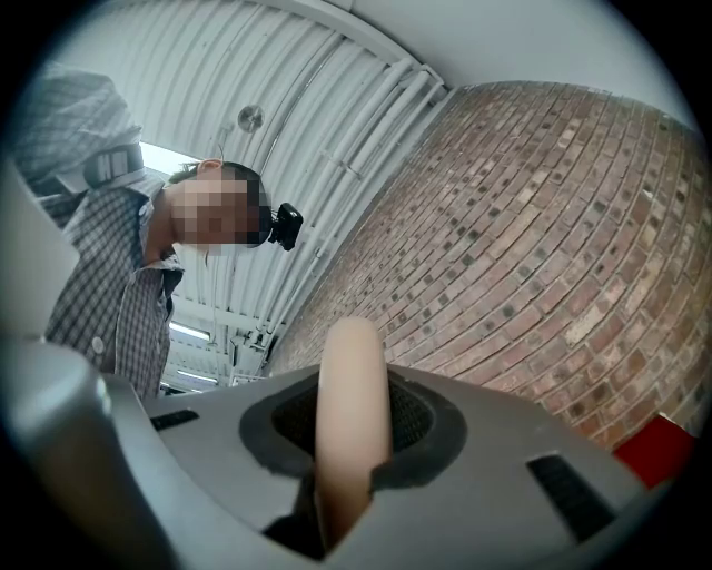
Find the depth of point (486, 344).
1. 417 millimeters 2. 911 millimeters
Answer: 1. 417 millimeters
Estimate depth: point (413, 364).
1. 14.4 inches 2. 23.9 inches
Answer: 2. 23.9 inches
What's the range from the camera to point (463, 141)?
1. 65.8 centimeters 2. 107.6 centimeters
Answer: 1. 65.8 centimeters
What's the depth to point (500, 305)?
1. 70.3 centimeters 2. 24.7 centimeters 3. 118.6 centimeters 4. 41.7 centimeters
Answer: 4. 41.7 centimeters
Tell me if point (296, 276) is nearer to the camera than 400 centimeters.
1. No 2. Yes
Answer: 2. Yes
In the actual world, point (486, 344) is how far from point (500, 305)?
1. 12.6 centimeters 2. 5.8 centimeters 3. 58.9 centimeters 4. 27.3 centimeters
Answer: 1. 12.6 centimeters
